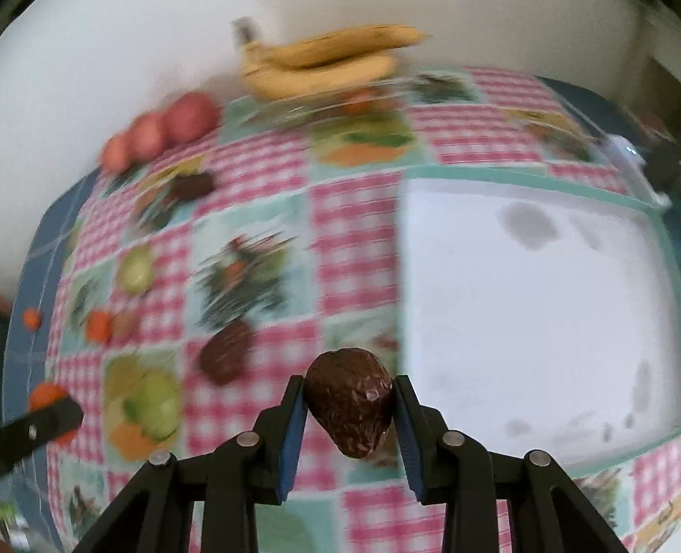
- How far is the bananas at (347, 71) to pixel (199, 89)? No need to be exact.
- About 27 cm apart.
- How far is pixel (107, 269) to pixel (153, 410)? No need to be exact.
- About 20 cm apart.
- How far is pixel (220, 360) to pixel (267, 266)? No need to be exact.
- About 9 cm apart.
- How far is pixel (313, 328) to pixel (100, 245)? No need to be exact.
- About 33 cm apart.
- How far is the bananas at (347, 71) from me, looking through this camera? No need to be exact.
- About 26 cm.
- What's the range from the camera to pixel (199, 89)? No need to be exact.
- 37 cm, roughly.
